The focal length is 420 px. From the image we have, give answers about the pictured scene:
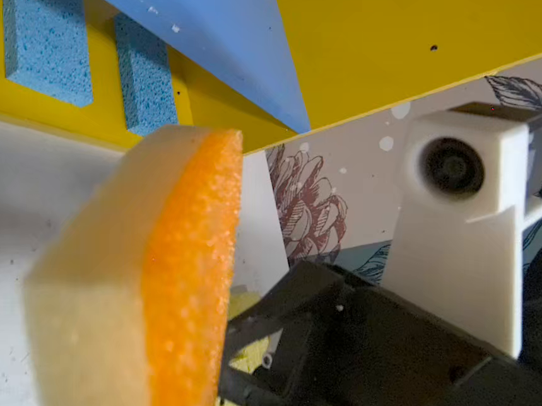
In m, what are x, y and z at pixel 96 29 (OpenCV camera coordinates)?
(-0.162, -0.152, 0.362)

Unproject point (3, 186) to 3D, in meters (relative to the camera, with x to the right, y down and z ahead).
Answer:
(-0.173, -0.009, 0.245)

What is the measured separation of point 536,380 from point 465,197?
56 millimetres

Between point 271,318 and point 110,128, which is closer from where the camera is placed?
point 271,318

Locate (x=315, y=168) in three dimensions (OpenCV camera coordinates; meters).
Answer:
(0.074, -0.065, 0.853)

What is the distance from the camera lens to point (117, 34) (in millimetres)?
389

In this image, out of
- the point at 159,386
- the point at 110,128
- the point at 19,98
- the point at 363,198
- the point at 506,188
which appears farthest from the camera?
the point at 363,198

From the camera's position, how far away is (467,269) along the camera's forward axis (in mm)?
183

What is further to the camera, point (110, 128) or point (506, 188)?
point (110, 128)

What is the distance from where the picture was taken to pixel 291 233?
855 millimetres

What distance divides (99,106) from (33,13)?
9.3 cm

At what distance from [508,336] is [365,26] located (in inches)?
13.82

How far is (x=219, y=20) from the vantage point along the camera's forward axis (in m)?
0.28

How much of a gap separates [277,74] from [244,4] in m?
0.07

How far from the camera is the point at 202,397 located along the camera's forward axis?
0.215 feet

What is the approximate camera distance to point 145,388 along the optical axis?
0.06 m

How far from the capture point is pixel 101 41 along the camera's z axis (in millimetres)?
366

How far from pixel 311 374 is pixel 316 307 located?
0.03m

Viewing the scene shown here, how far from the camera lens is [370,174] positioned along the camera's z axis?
0.82 metres

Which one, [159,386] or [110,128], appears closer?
[159,386]

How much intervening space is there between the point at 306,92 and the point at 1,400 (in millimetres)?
386

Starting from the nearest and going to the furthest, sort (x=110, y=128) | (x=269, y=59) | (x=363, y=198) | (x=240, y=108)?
(x=110, y=128) → (x=269, y=59) → (x=240, y=108) → (x=363, y=198)

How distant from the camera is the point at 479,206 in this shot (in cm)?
17.3
